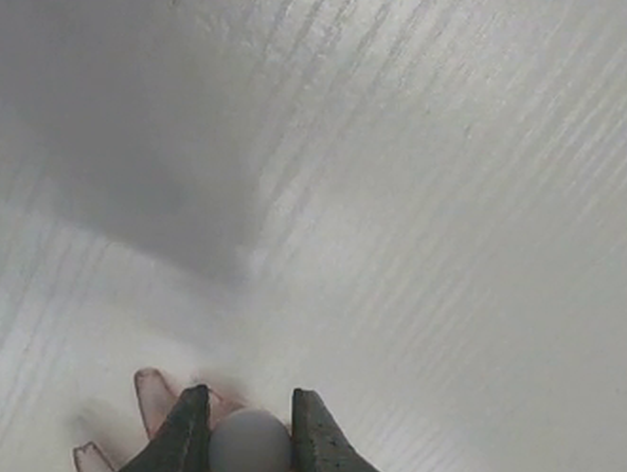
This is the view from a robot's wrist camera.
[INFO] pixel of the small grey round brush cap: 254,452
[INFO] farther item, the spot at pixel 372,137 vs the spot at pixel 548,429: the spot at pixel 548,429
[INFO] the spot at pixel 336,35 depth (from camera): 0.139 m
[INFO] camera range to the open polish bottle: not in frame
